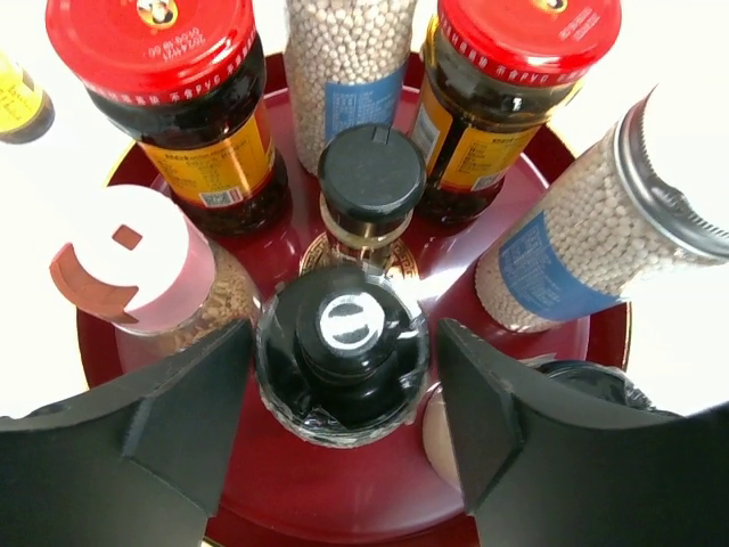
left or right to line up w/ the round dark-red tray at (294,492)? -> left
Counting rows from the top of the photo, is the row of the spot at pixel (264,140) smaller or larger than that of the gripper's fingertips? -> smaller
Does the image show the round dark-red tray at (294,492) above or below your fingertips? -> below
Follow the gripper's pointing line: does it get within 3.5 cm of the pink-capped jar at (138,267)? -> no
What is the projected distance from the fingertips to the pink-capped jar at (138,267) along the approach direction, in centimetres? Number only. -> 1.4
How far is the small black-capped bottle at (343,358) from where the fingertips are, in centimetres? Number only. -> 3.4
